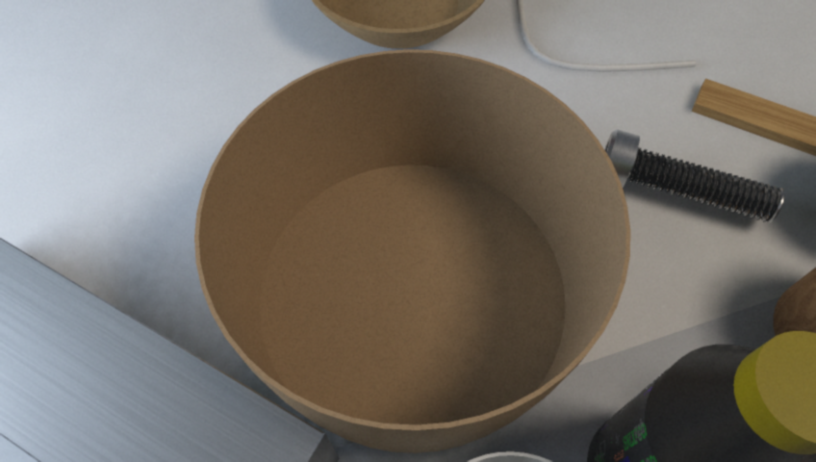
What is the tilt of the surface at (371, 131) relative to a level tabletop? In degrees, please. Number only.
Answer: 84
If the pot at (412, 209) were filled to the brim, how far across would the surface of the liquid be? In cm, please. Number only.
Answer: 16.8
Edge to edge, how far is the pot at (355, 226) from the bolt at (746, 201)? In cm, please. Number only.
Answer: 3.8
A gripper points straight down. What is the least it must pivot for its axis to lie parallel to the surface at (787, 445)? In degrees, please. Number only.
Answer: 3
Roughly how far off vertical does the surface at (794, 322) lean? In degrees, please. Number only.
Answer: 0
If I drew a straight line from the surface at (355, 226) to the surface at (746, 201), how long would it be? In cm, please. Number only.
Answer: 20.4
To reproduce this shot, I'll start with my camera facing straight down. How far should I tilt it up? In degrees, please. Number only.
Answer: 29
